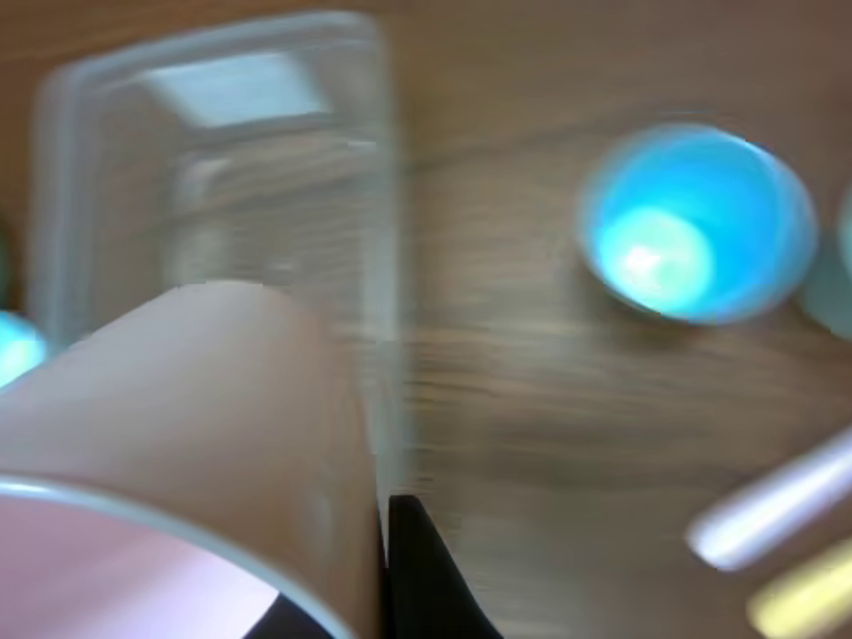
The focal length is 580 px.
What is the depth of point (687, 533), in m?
0.29
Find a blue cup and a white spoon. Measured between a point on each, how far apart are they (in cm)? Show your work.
Blue cup: pixel (698, 213), depth ≈ 24.8 cm
White spoon: pixel (741, 529), depth ≈ 28.7 cm
Difference in the image plane ≈ 15.8 cm
Depth difference = 28.7 - 24.8 = 3.9 cm
Distance = sqrt(difference in the image plane^2 + depth difference^2) = sqrt(15.8^2 + 3.9^2) = 16.3 cm
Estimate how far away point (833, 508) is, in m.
0.28
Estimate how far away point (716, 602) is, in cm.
28.8
